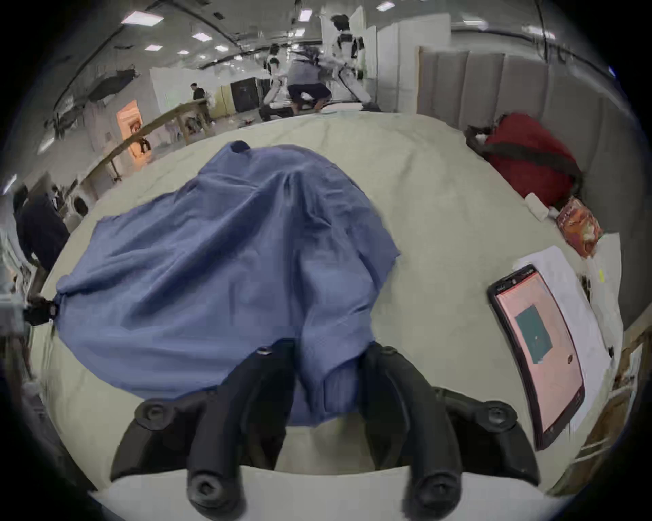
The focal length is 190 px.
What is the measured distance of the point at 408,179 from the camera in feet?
0.682

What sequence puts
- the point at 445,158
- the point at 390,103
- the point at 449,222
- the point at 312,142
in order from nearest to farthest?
the point at 449,222 < the point at 445,158 < the point at 312,142 < the point at 390,103

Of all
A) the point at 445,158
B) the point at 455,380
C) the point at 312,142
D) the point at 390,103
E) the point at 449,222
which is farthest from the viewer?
the point at 390,103

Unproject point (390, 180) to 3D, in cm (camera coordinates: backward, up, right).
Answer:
(-20.8, 9.5, 7.7)

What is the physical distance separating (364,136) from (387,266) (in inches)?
12.74

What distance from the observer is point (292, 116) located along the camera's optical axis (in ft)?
8.850

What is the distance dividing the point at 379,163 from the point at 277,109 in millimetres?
3466

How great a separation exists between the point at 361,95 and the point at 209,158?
215.1 cm

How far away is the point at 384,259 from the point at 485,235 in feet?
0.400

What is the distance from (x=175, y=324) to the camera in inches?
4.10

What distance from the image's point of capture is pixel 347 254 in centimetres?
12.1

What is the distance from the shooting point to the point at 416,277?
12.9 cm

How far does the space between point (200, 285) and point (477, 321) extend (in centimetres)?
20.0

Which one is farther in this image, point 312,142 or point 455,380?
point 312,142

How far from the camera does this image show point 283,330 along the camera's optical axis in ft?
0.334

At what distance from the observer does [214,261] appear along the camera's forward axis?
134 millimetres

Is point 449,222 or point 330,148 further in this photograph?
point 330,148

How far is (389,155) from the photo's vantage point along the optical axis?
256mm

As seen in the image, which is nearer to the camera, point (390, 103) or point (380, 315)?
point (380, 315)

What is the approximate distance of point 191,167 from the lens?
36.7 cm

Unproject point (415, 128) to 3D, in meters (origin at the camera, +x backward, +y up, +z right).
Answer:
(-0.367, 0.325, 0.220)

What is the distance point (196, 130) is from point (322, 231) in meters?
6.983

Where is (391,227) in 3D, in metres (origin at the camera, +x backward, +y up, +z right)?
(-0.161, 0.029, 0.057)
